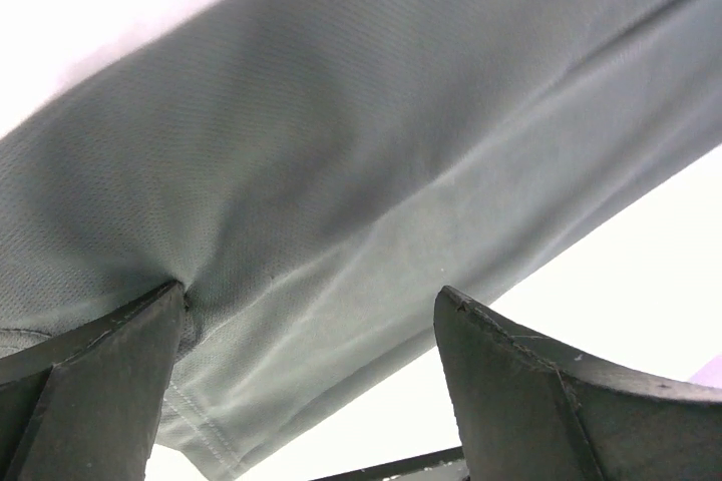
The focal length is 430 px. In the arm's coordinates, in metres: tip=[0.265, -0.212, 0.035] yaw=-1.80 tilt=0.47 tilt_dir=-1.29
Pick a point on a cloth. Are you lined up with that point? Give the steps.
Cloth: pixel (292, 180)
Where the gripper would land: (290, 275)
Error right in the picture ≈ 0.003 m
Error up in the picture ≈ 0.037 m
Picture right, in the arm's axes = (cos(yaw), sin(yaw)) = (cos(-1.80), sin(-1.80)) = (-0.227, -0.974)
Picture up, in the arm's axes = (-sin(yaw), cos(yaw)) = (0.974, -0.227)
Move = error right × picture right + error up × picture up = 0.003 × (-0.227, -0.974) + 0.037 × (0.974, -0.227) = (0.035, -0.011) m
Goal = tip + move = (0.265, -0.212) + (0.035, -0.011) = (0.300, -0.223) m
Length of the move = √(0.035² + (-0.011)²) = 0.037 m
Lined up (within 0.02 m)? 0.037 ≥ 0.02, so no
